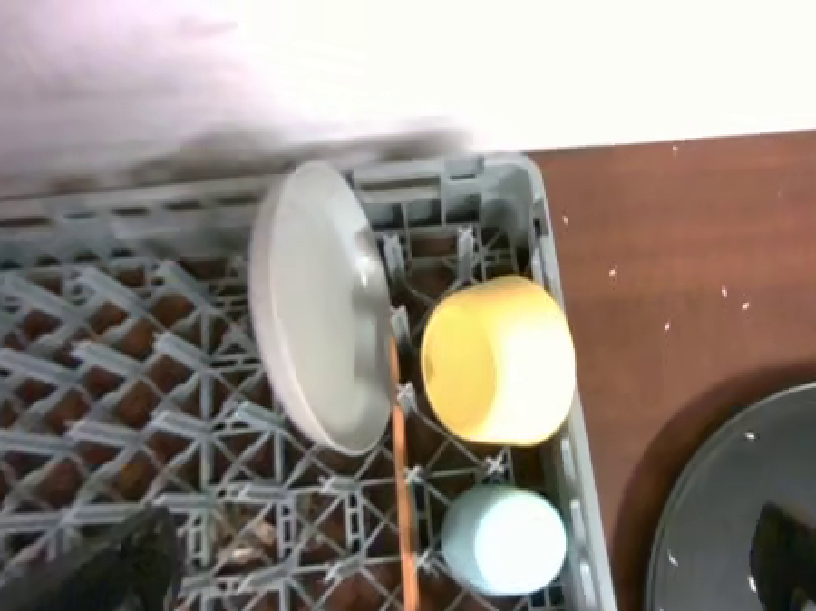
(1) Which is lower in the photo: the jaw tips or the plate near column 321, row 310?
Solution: the jaw tips
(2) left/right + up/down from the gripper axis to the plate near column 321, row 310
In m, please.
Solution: left: 0.10, down: 0.09
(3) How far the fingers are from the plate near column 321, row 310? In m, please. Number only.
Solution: 0.32
